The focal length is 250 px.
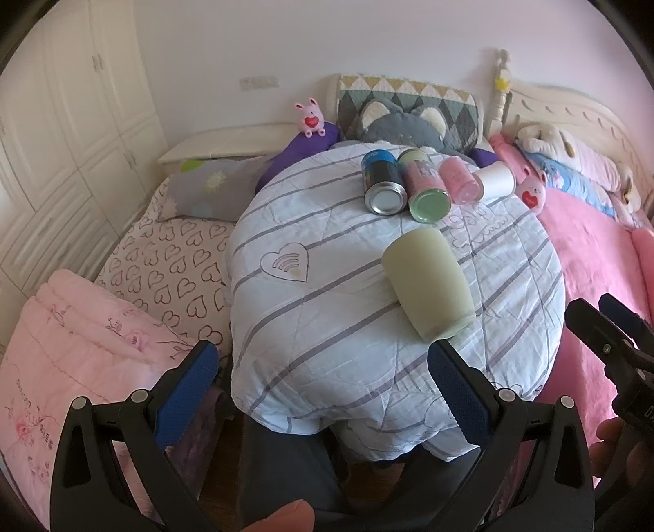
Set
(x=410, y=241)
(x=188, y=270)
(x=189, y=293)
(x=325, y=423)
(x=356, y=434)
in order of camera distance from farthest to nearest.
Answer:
(x=188, y=270) → (x=189, y=293) → (x=325, y=423) → (x=356, y=434) → (x=410, y=241)

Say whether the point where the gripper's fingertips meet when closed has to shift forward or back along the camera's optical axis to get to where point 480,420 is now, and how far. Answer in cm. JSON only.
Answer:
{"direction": "back", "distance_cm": 7.1}

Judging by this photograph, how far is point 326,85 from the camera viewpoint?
1.09 metres

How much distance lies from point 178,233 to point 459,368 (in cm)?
122.7

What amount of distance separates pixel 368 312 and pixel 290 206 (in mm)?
220

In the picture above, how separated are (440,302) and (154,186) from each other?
211.9 centimetres

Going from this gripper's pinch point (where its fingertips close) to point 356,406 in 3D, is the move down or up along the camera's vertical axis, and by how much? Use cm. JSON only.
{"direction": "down", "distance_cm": 10.2}

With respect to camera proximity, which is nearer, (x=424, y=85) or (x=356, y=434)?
(x=356, y=434)

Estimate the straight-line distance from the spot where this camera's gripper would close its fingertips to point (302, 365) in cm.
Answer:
13.4

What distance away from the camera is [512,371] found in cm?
20.3

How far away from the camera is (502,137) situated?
936 mm

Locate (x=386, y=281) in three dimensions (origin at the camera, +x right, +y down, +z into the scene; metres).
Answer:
(0.078, 0.015, 0.296)

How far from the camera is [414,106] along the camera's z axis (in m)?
0.89

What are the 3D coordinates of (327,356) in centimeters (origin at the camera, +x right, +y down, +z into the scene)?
(0.6, 8.9, 24.6)

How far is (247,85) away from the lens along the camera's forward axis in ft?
3.83

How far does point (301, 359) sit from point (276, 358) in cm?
3.2

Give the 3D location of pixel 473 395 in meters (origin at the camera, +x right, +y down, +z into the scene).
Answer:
(0.052, 0.043, 0.067)

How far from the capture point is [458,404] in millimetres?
76

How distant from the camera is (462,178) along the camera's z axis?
0.36 meters

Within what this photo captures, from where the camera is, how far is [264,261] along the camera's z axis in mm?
326

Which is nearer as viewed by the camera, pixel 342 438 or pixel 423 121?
pixel 342 438

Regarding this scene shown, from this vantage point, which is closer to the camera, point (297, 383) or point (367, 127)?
point (297, 383)

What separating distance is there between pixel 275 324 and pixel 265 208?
0.21m

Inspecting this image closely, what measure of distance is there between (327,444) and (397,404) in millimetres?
264

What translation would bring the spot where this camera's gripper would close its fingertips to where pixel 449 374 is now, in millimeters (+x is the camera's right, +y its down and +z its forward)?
(52, 7, -45)

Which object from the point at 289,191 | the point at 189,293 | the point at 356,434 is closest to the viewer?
the point at 356,434

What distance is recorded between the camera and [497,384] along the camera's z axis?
0.20 meters
